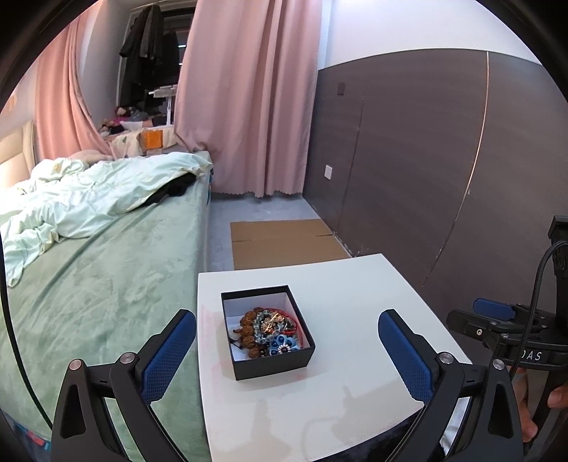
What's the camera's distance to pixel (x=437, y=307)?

68.7 cm

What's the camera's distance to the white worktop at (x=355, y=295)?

41.3 cm

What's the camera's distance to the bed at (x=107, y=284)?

34.2 cm

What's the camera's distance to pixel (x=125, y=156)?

133.4 cm

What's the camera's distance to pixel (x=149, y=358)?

6.5 cm

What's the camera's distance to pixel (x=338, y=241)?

142.0 cm

